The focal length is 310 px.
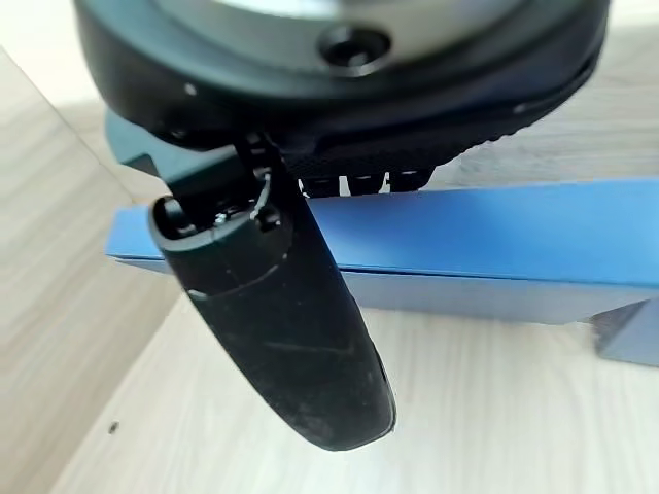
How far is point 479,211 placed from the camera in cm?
10.2

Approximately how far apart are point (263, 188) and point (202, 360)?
0.307m

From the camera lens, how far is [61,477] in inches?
11.49

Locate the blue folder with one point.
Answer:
(493, 241)

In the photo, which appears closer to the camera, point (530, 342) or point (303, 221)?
point (303, 221)

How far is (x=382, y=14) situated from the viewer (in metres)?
0.039

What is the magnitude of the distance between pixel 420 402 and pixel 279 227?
22.5cm

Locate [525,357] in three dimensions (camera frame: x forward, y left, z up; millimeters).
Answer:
(235, -148, -76)

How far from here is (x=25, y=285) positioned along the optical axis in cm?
29.0

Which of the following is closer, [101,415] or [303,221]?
[303,221]

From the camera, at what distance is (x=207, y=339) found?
332 mm

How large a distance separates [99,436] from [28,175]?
0.849ft

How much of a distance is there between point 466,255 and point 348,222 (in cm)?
4.3

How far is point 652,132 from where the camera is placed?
0.165 meters

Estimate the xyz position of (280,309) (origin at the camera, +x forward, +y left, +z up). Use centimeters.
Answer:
(6.3, 1.0, -1.1)

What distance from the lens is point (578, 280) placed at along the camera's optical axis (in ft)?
0.286

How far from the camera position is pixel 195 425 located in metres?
0.273

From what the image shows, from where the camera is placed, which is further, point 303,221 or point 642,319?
point 642,319
